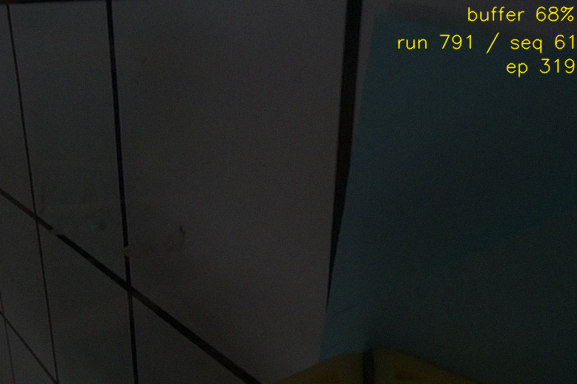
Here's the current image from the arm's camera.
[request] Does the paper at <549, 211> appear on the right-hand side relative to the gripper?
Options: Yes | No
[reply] Yes
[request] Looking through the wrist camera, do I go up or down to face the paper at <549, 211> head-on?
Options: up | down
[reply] up
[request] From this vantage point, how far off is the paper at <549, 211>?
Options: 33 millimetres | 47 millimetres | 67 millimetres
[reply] 67 millimetres
